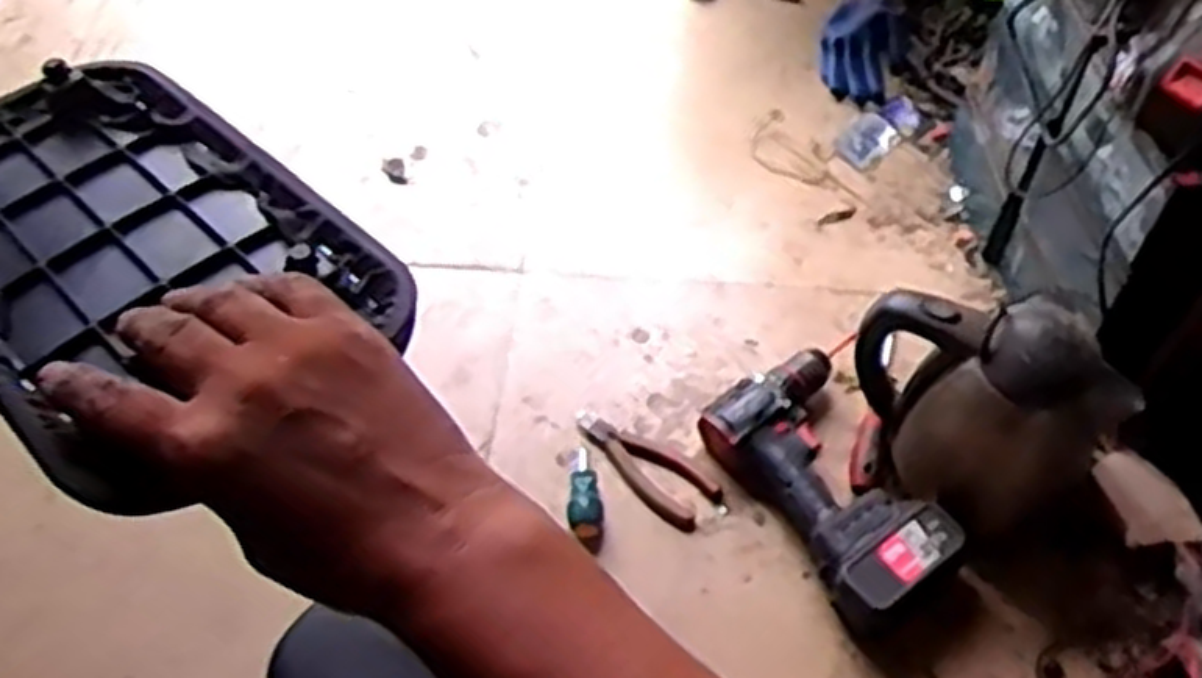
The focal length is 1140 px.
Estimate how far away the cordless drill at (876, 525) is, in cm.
99.4
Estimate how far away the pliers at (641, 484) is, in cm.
104.8
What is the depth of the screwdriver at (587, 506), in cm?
102.4
